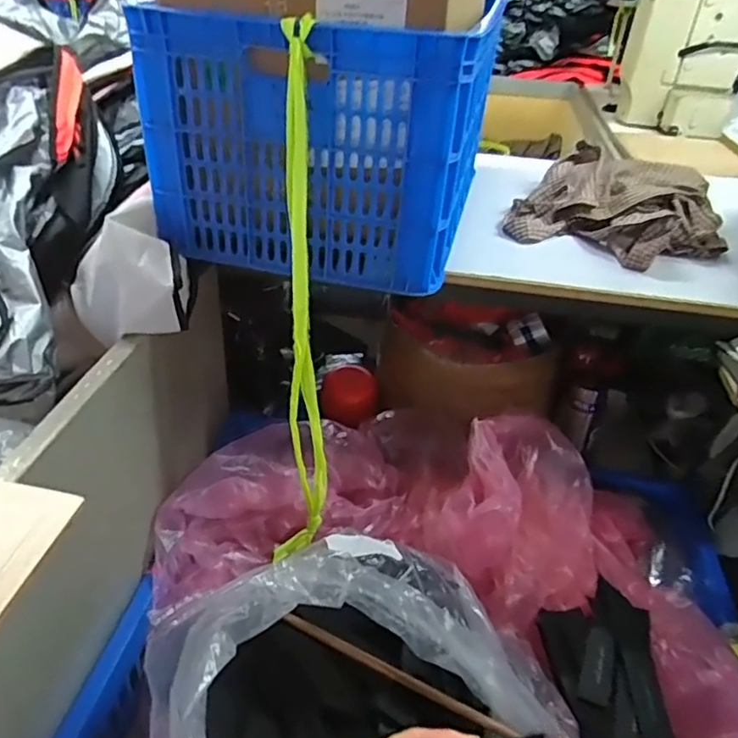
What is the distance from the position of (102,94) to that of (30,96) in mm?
143

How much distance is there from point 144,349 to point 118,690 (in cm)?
44.6

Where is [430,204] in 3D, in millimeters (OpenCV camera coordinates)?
(75, -199, 721)

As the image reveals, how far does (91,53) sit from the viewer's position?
3.725 feet

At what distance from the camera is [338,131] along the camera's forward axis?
0.69 m

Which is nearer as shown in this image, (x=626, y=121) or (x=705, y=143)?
(x=705, y=143)

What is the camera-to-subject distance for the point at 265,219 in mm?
786

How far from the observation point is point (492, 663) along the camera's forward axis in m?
0.65

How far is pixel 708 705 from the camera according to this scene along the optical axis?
0.72 m

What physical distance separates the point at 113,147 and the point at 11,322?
1.172 ft

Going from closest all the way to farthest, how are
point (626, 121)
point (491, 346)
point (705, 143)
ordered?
point (491, 346), point (705, 143), point (626, 121)

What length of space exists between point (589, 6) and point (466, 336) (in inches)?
63.23

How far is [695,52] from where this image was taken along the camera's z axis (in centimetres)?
157.5

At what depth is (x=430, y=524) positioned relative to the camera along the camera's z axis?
0.90 metres

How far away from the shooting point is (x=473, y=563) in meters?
0.87

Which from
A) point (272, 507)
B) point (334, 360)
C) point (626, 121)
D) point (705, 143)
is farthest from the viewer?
point (626, 121)

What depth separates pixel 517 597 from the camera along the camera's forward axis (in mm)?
837

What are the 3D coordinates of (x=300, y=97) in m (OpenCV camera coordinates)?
(-0.074, -0.292, 0.638)

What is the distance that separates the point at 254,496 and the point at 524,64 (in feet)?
6.84

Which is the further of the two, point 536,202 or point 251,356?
point 251,356

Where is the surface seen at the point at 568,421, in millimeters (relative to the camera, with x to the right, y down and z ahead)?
(362, 95, 1087)

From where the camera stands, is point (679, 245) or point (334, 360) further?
point (334, 360)

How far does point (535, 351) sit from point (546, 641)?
0.49 m
